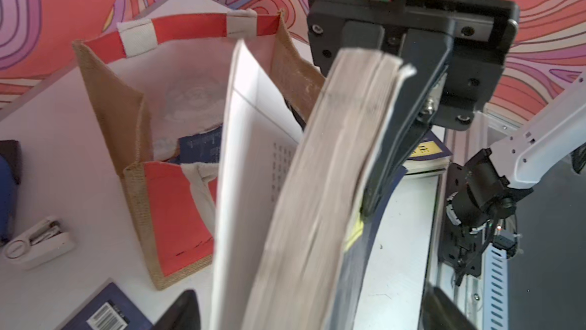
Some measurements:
Input: Robot, how far forward along the approach axis is the tan bag at x=146, y=118 from your fingertips?
(A) 22.4 cm (B) 38.3 cm
Output: A
Input: For alignment with the tan bag at x=146, y=118, would you move the gripper left or right?
(A) right (B) left
Output: B
